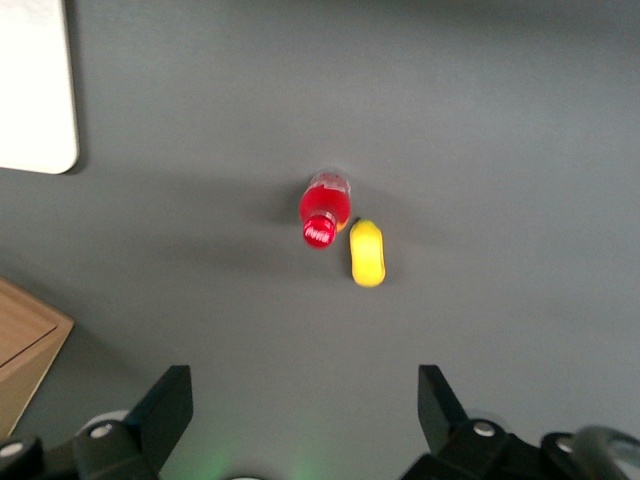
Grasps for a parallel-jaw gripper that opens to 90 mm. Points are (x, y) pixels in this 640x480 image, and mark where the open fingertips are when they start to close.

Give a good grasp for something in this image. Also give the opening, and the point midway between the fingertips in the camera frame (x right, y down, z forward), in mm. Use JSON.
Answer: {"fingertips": [[292, 211], [349, 221]], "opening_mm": 54, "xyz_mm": [-3, -23, 357]}

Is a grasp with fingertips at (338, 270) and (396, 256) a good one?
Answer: Yes

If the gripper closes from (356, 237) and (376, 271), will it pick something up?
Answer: No

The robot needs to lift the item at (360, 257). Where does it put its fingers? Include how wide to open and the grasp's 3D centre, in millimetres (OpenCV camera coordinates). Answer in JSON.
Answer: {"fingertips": [[342, 252], [390, 248]], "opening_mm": 60, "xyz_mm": [53, 13, 486]}

